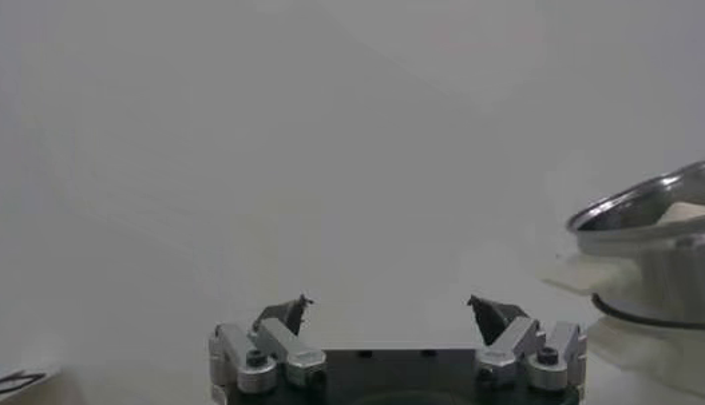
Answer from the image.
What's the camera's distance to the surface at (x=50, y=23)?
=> The depth is 53 cm.
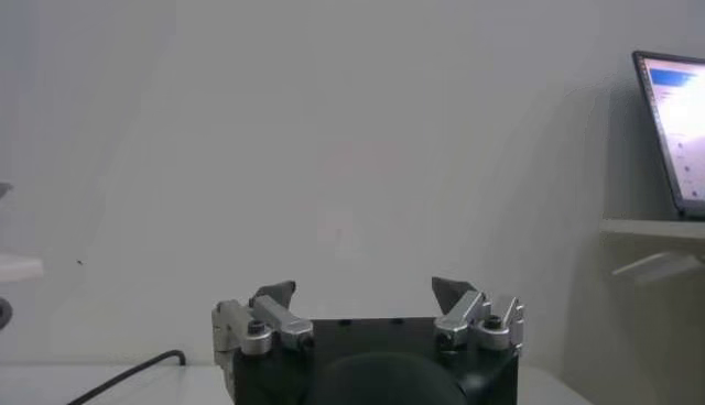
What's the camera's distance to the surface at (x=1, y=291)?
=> The depth is 44 cm.
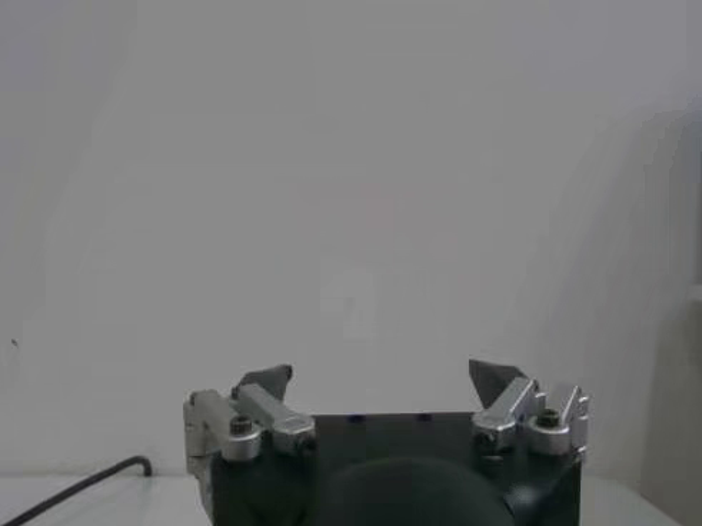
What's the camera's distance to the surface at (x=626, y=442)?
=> The depth is 53 cm.
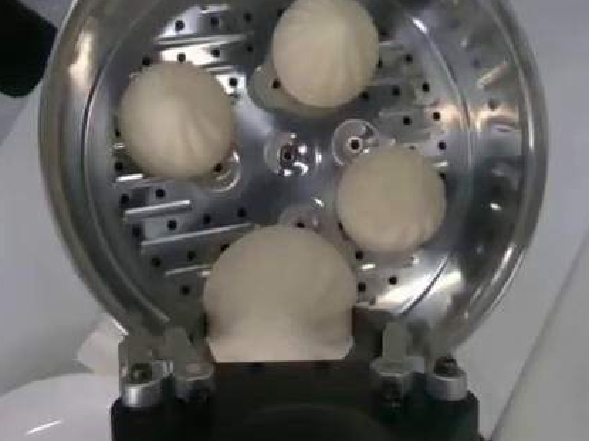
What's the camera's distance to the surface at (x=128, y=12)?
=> The depth is 30 cm.
